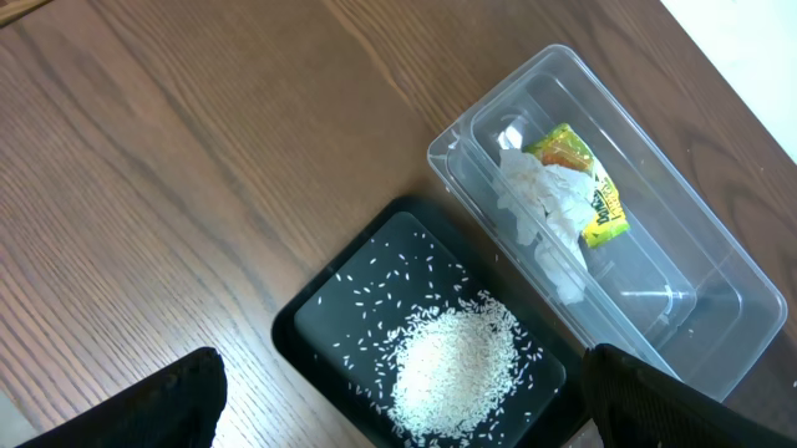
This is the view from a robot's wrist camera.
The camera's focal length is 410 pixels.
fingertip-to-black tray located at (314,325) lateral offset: Left by 8.3 centimetres
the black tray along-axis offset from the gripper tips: 23.6 centimetres
